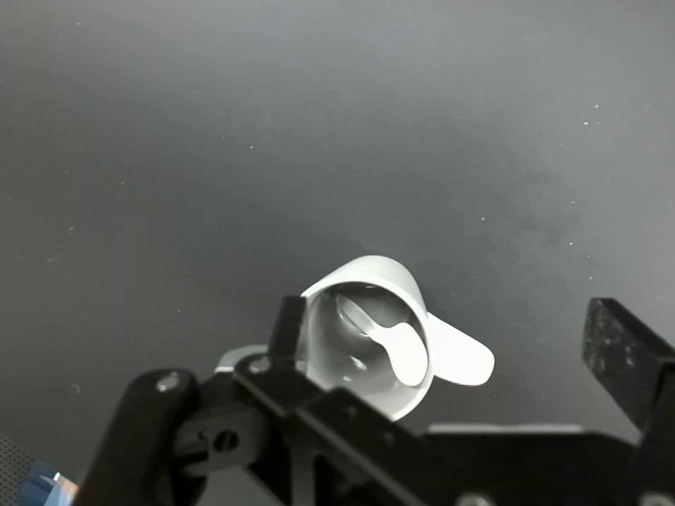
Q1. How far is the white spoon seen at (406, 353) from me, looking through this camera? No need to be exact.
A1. Around 288 millimeters.

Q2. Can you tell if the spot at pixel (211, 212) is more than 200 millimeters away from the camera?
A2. yes

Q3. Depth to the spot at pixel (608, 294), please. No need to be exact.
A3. Close to 373 millimeters.

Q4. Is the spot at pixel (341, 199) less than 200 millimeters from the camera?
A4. no

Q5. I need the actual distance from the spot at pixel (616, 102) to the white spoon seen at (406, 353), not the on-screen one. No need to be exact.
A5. Just about 234 millimeters.

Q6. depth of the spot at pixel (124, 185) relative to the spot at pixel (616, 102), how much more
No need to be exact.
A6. I'd say 66 millimeters.

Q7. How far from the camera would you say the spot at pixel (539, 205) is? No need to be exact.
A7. Looks like 372 millimeters.

